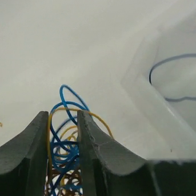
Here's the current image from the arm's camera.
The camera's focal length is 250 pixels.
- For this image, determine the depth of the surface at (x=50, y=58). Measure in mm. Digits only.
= 359
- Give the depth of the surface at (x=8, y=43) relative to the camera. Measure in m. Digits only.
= 0.394
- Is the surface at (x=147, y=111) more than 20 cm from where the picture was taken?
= Yes.
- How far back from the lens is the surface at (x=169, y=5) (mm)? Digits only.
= 340
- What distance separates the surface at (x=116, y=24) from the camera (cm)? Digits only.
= 35.1
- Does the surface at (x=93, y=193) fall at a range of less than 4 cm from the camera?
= No.
